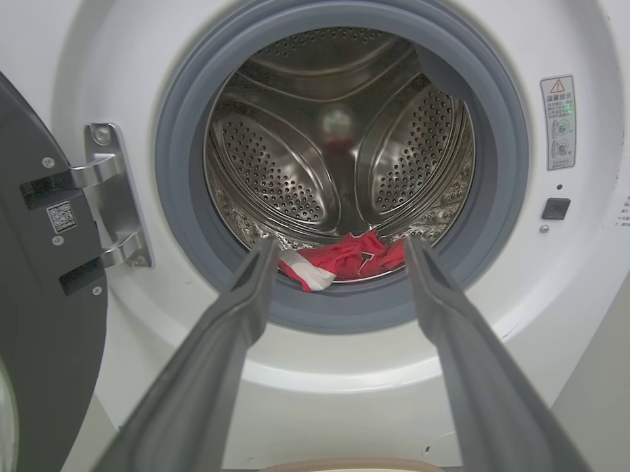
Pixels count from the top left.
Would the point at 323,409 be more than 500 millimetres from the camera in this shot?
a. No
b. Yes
a. No
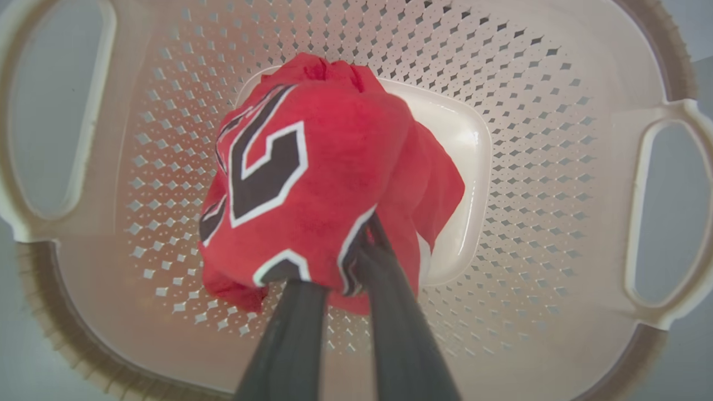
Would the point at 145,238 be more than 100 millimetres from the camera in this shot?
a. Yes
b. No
a. Yes
